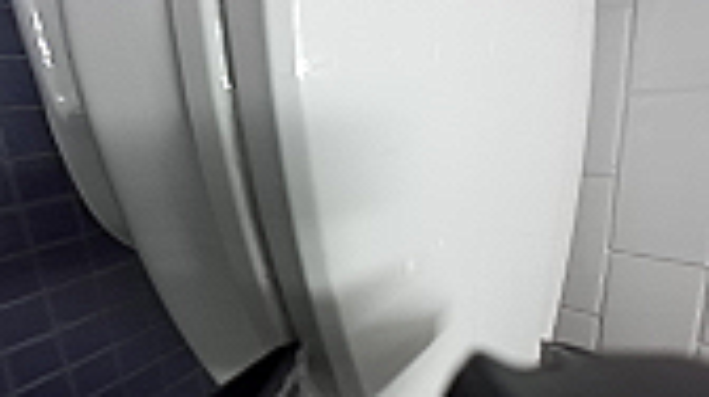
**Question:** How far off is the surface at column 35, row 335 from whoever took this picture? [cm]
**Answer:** Its depth is about 43.6 cm.

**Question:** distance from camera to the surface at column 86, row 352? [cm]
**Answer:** It's about 47.7 cm away.

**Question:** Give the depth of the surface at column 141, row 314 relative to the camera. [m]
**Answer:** The depth is 0.525 m.

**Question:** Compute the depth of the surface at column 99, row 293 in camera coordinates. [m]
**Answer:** Roughly 0.484 m from the viewpoint.

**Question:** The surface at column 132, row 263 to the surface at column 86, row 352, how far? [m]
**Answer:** Around 0.120 m.

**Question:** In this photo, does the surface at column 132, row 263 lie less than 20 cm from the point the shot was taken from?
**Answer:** no

